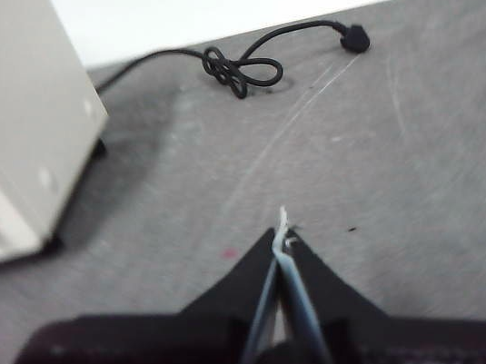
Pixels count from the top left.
the oven lateral offset from the jaws = 194 mm to the left.
forward reach from fingertips to the oven = 194 mm.
